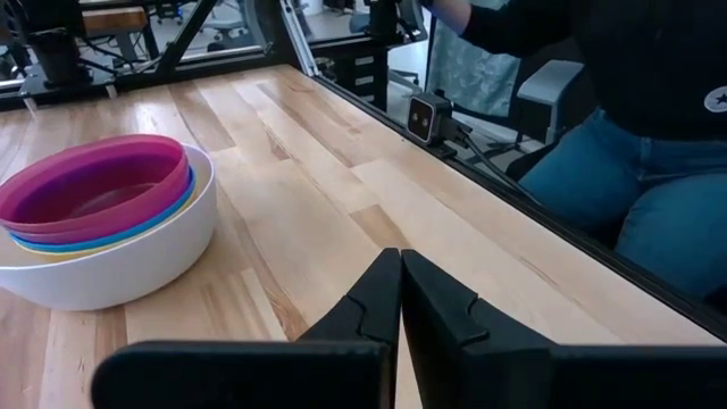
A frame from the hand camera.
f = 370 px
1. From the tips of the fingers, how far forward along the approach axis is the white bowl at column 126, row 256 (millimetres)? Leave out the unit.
104
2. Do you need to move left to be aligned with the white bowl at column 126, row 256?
Yes
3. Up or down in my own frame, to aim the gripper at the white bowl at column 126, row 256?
down
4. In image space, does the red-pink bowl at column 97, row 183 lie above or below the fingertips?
Above
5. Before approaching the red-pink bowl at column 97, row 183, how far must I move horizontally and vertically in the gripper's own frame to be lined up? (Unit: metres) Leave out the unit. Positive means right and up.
[-0.239, -0.030]
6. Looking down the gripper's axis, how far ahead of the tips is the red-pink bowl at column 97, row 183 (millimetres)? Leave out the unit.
200
